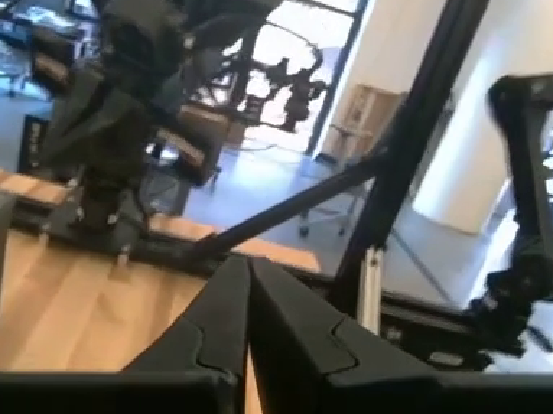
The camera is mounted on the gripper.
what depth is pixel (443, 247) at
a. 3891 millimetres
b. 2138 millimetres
a
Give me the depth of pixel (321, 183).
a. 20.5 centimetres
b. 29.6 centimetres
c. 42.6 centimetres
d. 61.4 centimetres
d
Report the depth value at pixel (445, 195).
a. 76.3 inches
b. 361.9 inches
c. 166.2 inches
c
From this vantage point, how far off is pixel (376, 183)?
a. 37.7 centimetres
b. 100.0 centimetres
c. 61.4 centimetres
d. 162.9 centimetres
c
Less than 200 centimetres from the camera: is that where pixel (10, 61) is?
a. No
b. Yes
a
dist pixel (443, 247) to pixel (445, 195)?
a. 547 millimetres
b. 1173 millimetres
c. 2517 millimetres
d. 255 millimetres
a
